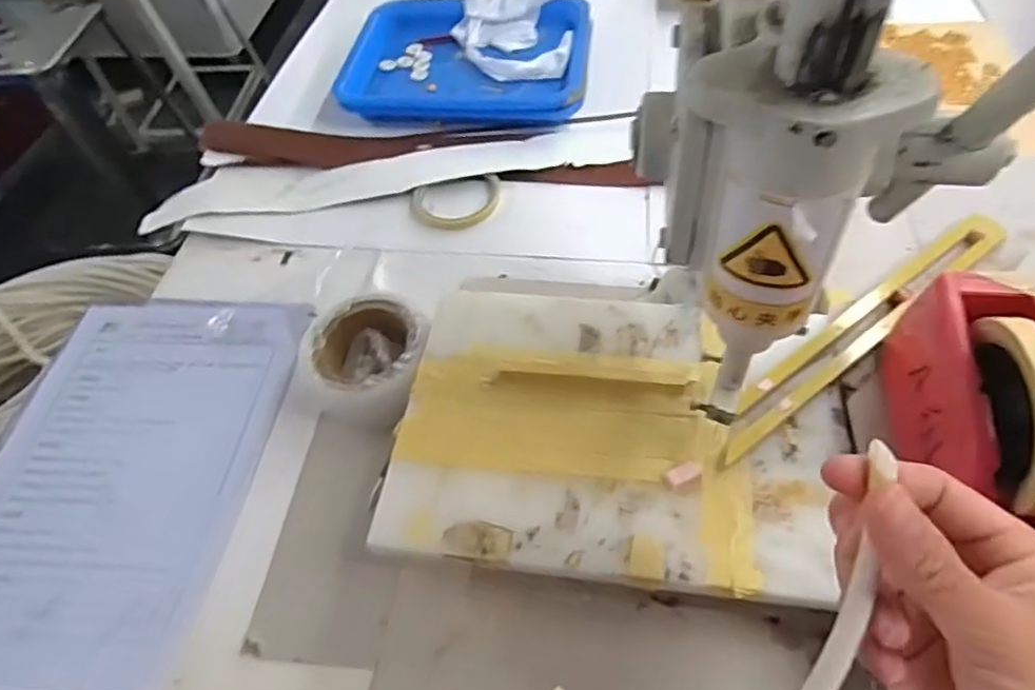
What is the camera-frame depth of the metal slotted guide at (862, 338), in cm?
48.1
